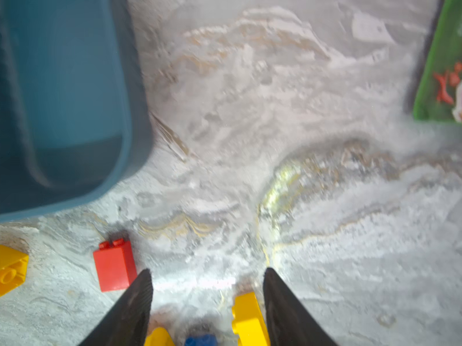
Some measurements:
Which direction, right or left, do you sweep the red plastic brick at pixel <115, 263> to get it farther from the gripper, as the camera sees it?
left
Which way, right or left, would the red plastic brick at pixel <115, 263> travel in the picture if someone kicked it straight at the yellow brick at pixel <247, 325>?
right
